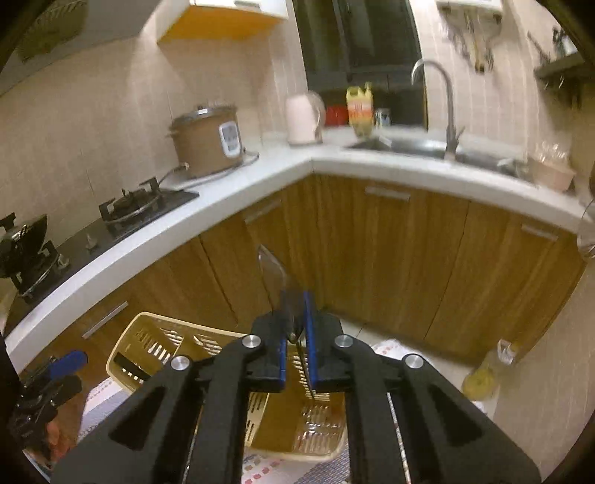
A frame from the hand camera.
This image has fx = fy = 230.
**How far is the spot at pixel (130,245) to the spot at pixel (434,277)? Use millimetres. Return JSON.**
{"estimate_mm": 874}

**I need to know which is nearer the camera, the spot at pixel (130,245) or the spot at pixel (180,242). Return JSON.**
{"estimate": "spot at pixel (130,245)"}

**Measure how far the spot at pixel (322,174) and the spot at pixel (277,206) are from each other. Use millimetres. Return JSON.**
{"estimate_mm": 200}

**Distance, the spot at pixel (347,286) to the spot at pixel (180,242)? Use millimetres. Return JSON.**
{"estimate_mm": 746}

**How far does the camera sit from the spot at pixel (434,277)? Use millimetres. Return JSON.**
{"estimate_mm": 673}

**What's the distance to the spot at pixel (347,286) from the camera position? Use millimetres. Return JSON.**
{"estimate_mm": 994}

